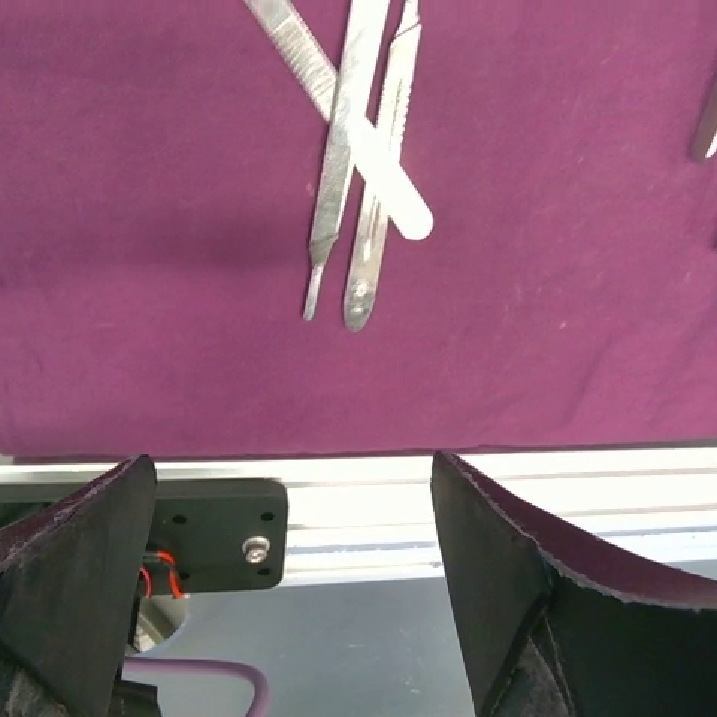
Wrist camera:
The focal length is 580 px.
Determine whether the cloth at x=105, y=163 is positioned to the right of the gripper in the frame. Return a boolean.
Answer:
False
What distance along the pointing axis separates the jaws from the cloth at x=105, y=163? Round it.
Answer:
The gripper's remaining advance to be level with the cloth at x=105, y=163 is 9 centimetres.
